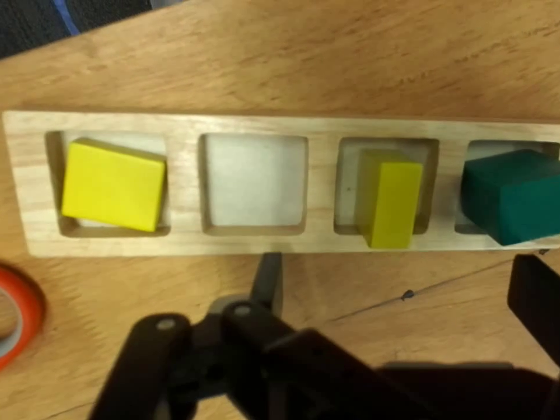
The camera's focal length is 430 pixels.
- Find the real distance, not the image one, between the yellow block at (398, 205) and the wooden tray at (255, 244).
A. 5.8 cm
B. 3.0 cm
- A
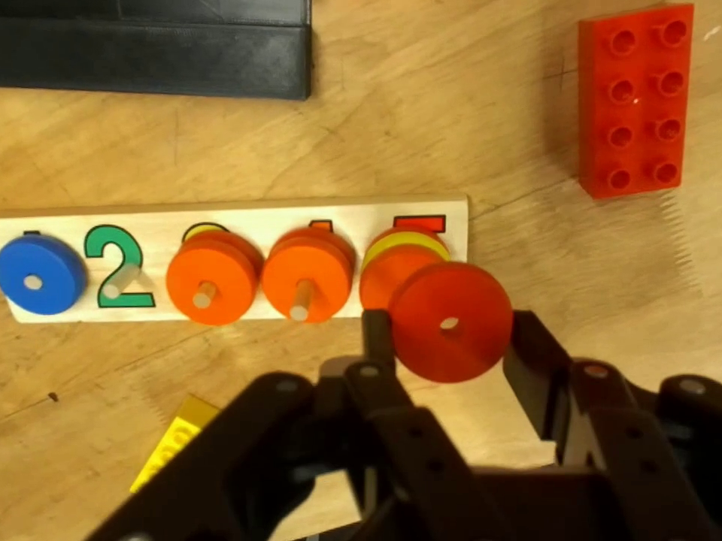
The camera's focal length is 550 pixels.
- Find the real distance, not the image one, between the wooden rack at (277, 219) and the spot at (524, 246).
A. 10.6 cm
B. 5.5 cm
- A
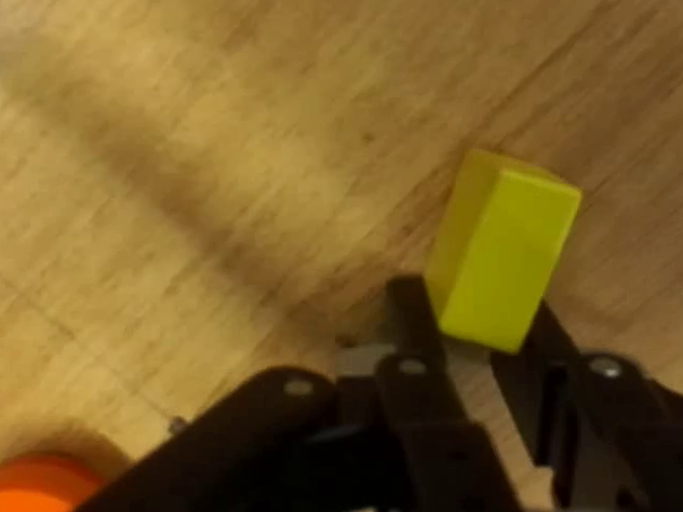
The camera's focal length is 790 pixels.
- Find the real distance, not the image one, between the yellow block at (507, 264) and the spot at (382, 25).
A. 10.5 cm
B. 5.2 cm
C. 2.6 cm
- B
